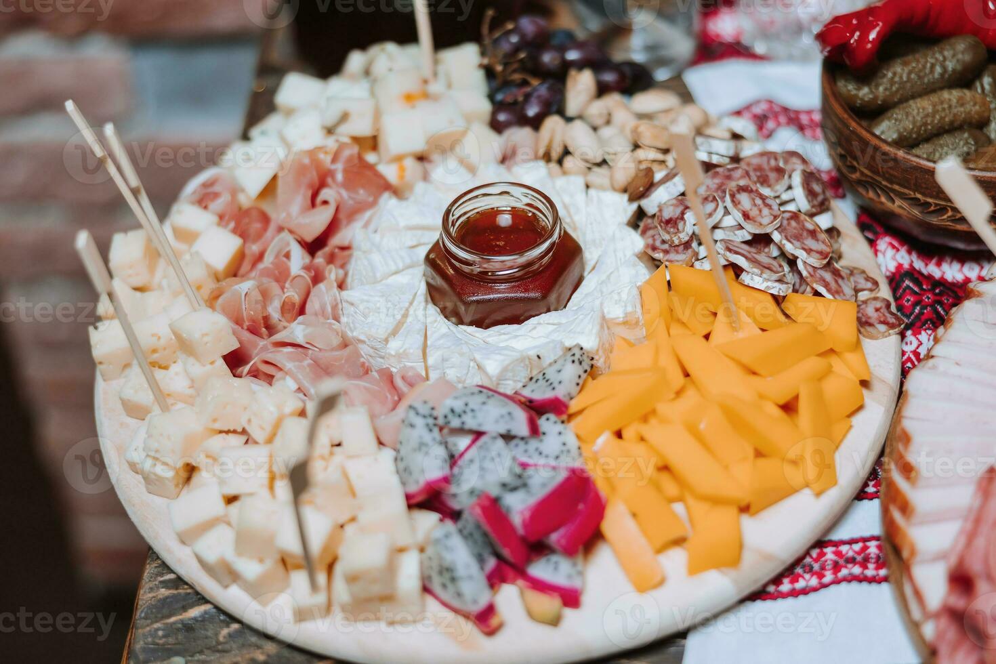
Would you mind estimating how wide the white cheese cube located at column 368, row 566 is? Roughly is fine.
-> 20 mm
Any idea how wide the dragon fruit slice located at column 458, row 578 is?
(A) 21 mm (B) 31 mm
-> (A) 21 mm
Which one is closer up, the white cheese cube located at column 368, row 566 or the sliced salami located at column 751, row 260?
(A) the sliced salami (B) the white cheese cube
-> (B) the white cheese cube
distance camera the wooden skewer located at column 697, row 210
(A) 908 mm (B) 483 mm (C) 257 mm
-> (B) 483 mm
